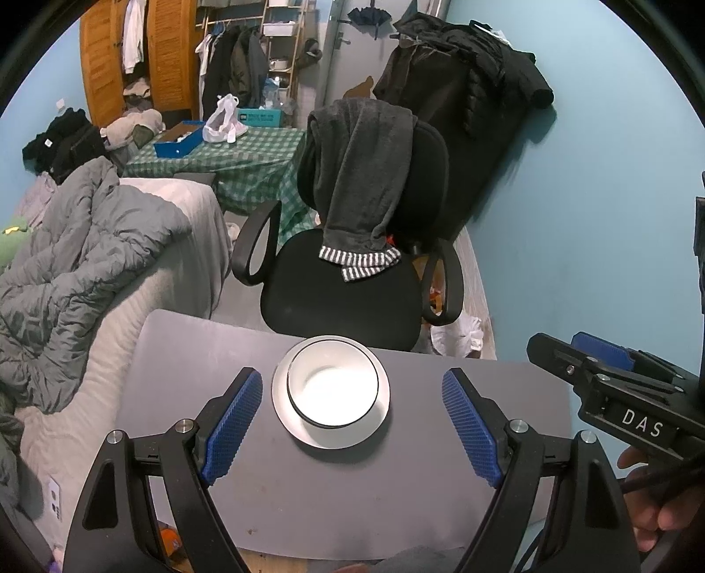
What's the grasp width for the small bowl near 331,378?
10.8 centimeters

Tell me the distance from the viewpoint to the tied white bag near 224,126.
121.8 centimeters

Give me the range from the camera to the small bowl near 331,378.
31.0 centimeters

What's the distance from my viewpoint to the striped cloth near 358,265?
80.8 centimeters

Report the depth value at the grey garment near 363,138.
63.4 centimeters

